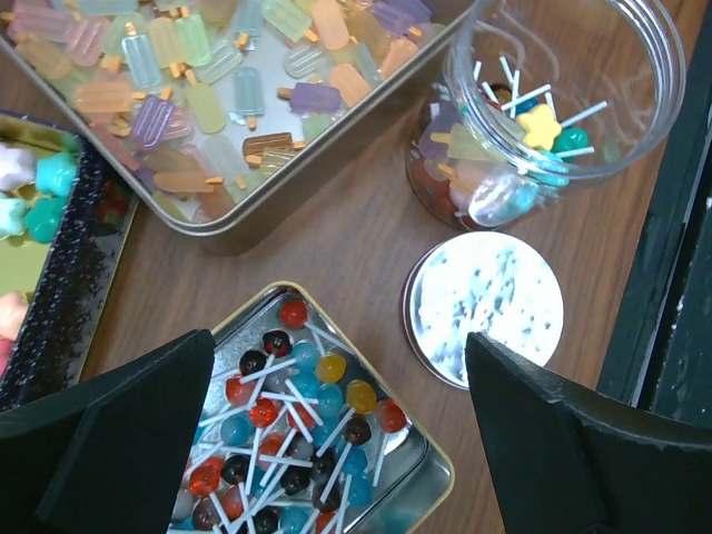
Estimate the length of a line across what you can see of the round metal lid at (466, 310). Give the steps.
Physical size ≈ 8.6 cm
Edge pixels: (406, 329), (557, 283)
Size in pixels = √((557 − 406)² + (329 − 283)²) = 158 px
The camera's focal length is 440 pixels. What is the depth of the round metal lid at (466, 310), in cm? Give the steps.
Depth = focal length × physical size / size in pixels = 440 × 8.6 / 158 = 23.9 cm
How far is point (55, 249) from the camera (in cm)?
17.0
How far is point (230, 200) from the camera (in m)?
0.22
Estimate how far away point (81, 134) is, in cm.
17.9
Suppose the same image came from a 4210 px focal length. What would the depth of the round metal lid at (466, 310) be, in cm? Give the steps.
Depth = focal length × physical size / size in pixels = 4210 × 8.6 / 158 = 229.2 cm
